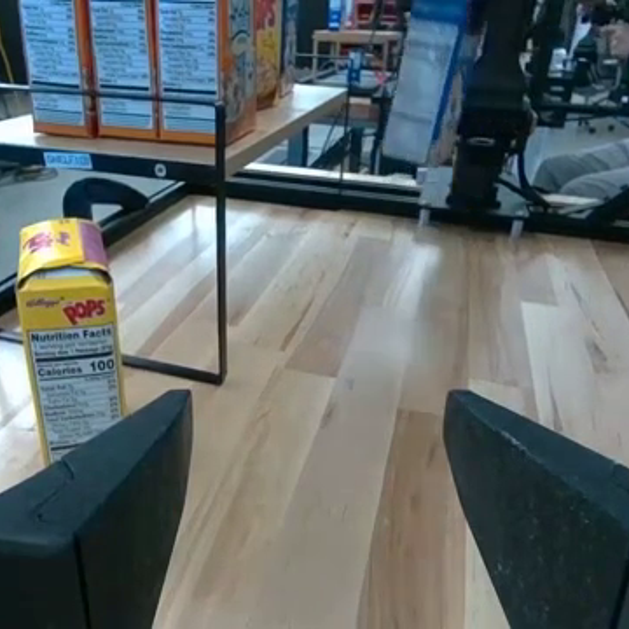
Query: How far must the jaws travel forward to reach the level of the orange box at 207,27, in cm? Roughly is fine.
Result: 26
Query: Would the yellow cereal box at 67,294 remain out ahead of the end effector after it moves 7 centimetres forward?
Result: Yes.
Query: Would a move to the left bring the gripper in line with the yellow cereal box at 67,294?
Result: Yes.
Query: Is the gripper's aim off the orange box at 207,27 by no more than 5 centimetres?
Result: No.
